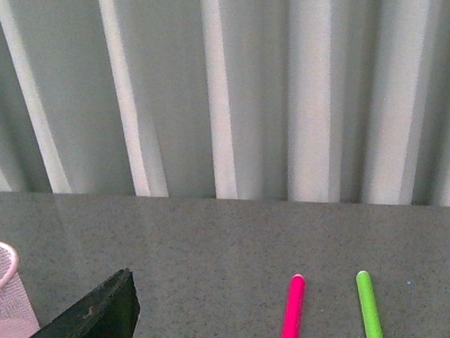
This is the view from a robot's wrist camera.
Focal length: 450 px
How far forward must the end effector still travel before its fingertips draw level with the pink pen at (292, 316)? Reply in plain English.
I'd say 239 millimetres.
Please give the horizontal and the vertical move that line up the jaws with the green marker at (374, 336). Reply in plain English.
Go 82 millimetres to the right and 262 millimetres down.
Distance the end effector must still advance to draw level with the green marker at (374, 336)? Reply in plain English.
214 millimetres forward.
What vertical jog, in the end effector's frame, puts the fingertips in line with the pink pen at (292, 316)? Reply in plain English.
That's 262 millimetres down, gripper frame.
